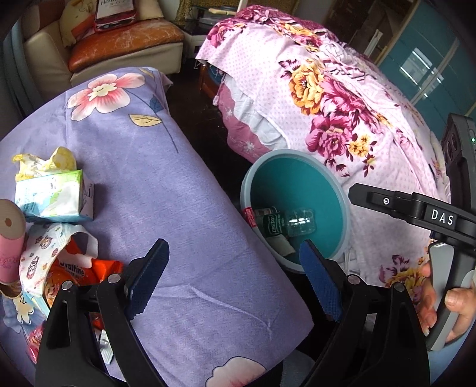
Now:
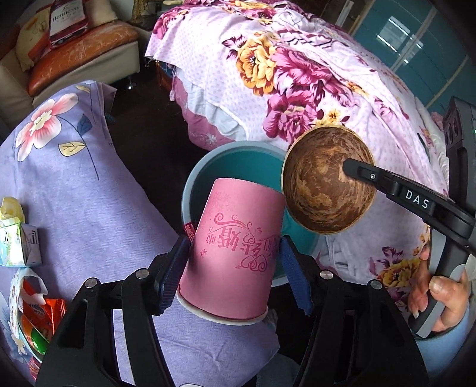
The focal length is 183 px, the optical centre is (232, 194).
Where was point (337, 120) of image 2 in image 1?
[367, 143]
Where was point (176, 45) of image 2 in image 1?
[231, 55]
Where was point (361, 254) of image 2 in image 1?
[373, 262]
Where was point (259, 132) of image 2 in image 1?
[301, 145]
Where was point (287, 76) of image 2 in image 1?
[332, 102]
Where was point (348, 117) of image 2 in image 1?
[375, 142]
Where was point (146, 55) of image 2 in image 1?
[197, 58]
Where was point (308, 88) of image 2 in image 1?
[347, 115]
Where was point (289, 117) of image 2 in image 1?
[328, 136]
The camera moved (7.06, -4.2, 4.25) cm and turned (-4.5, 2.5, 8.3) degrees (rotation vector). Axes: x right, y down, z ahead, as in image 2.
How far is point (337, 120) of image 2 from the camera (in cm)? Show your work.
Match in image 1: (367, 143)
Lens distortion: too large to triangulate
Estimated depth ≈ 24.4 cm
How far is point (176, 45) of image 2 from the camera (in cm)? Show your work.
Match in image 1: (231, 55)
Lens distortion: too large to triangulate
Estimated depth ≈ 36.1 cm
